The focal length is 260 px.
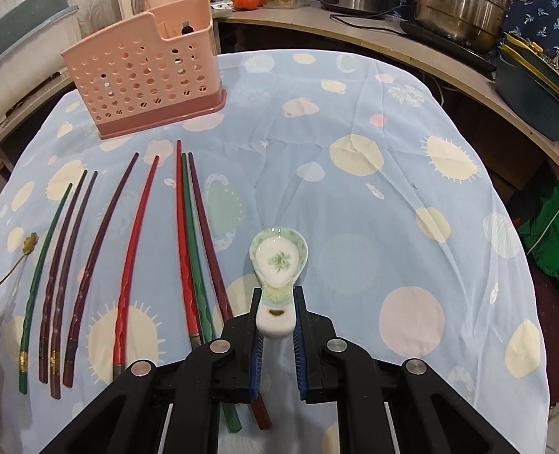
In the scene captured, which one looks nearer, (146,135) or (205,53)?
(205,53)

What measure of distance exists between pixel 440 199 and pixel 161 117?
31.8cm

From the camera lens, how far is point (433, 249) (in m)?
0.17

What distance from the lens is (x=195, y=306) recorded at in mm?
157

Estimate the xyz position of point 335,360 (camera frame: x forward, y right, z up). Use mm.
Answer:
(68, 17, -39)

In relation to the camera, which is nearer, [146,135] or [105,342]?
[105,342]

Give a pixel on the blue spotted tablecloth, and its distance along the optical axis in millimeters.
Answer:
(360, 203), 195 millimeters

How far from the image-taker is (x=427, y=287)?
0.503 ft

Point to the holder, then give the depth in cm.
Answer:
(143,78), 22.9 cm

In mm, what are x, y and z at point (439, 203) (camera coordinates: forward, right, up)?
(191, 138, 21)

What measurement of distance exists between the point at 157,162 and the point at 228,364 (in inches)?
9.01

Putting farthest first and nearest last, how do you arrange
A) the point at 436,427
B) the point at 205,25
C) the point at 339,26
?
the point at 339,26, the point at 205,25, the point at 436,427

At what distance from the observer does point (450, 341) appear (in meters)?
0.13

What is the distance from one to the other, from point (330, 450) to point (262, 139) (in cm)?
25.8

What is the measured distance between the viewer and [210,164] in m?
0.23

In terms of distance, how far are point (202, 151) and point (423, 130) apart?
9.49 inches

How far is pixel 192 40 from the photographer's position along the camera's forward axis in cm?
20.8

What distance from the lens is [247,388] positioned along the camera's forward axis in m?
0.06

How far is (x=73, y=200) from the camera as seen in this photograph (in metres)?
0.22
